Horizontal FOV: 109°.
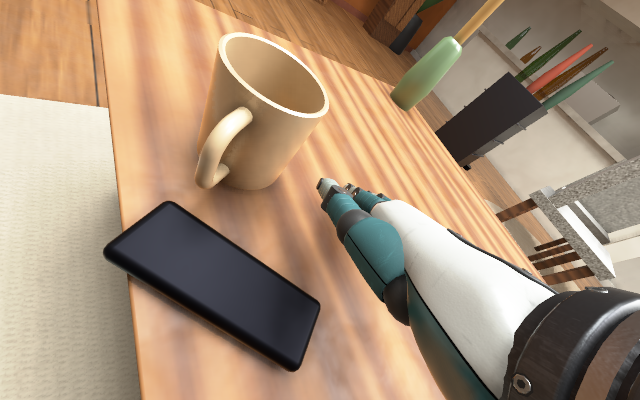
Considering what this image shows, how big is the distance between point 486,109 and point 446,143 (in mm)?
386

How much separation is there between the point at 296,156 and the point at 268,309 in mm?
176

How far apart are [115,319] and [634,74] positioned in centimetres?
489.7

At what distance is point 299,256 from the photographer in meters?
0.208

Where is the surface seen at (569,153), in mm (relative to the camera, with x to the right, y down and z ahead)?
(2835, -528, 2637)

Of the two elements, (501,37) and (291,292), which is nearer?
(291,292)

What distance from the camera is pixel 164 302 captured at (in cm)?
14.0

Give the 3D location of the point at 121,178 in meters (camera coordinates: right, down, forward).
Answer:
(-0.140, -0.015, 0.163)

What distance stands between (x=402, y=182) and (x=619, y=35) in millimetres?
4536

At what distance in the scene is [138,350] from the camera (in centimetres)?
12.4

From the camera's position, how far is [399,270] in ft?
0.300

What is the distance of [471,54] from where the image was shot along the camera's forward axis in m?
3.258

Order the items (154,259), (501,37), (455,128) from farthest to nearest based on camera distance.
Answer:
(501,37) > (455,128) > (154,259)

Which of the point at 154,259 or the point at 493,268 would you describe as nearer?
the point at 493,268

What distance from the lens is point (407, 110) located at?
62.1 centimetres

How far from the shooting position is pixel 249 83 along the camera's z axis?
0.205 metres

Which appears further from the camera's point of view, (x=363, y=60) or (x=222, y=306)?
(x=363, y=60)

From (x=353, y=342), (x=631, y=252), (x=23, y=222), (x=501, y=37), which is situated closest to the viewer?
(x=353, y=342)

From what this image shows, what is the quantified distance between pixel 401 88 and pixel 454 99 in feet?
11.832

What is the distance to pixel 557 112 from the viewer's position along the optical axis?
8.796 feet

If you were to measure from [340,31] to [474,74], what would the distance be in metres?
2.065

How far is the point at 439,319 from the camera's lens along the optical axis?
0.225 feet

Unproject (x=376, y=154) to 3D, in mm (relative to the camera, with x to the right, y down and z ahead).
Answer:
(96, -78, 396)
